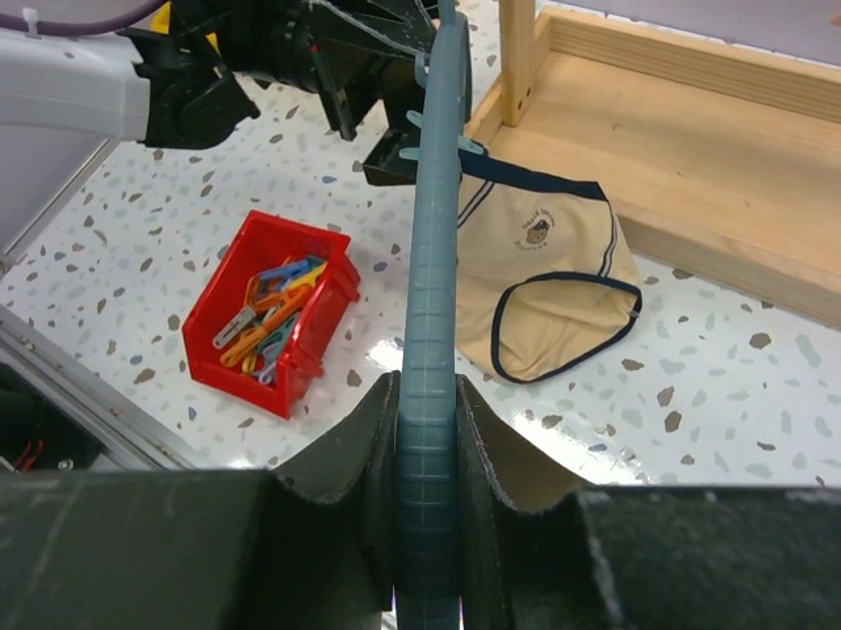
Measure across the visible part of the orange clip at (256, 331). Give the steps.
Real span ≈ 11.5 cm
Edges: (222, 361), (308, 286)
Apparent span = √((308 − 222)² + (361 − 286)²) = 114 px
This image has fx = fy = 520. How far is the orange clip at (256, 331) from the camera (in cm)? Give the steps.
Depth = focal length × real span / apparent span = 520 × 11.5 / 114 = 52.5 cm
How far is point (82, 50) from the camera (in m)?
0.318
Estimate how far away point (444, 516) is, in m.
0.110
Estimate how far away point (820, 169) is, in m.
0.512
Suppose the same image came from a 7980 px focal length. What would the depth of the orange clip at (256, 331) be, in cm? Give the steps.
Depth = focal length × real span / apparent span = 7980 × 11.5 / 114 = 805.0 cm
